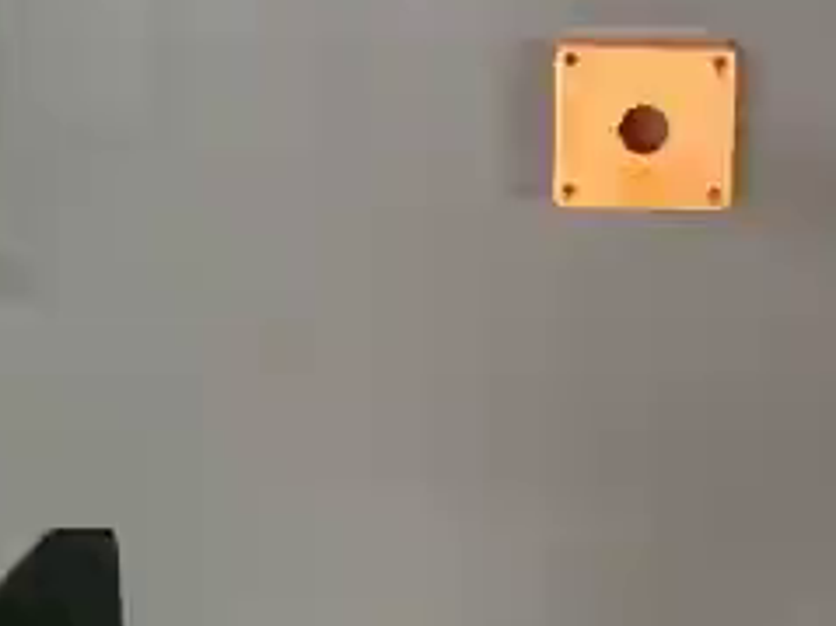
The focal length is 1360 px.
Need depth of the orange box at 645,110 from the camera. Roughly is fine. 59 cm
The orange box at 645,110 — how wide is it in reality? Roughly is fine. 8 cm
